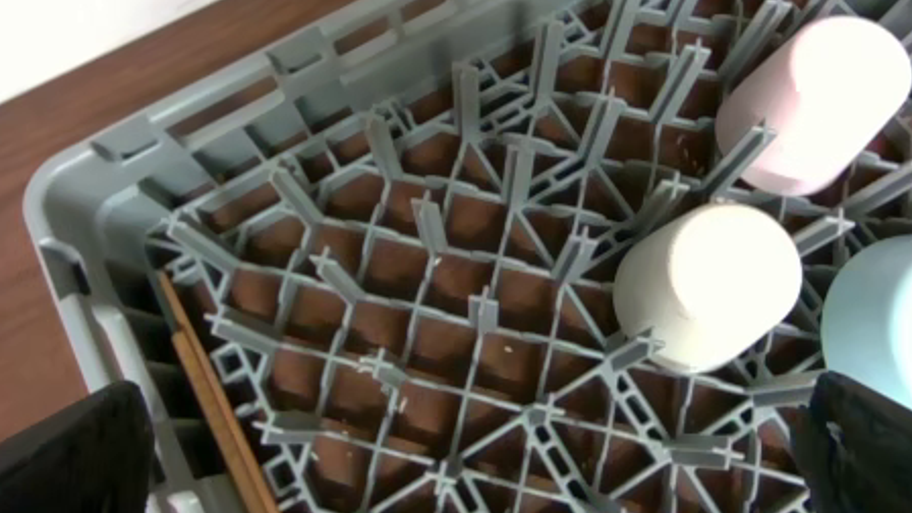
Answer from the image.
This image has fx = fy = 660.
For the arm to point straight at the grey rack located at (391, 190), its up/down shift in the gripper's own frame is 9.2 centimeters down.
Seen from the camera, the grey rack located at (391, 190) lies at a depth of 39.9 centimeters.
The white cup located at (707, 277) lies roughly 21.1 centimeters from the fingertips.
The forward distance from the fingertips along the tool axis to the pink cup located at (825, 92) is 23.1 centimeters.
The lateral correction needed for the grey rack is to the left.
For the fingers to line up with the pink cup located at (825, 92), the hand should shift 16.8 centimeters to the right.
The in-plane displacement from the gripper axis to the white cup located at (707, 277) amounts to 10.2 centimeters to the right and 7.7 centimeters down.
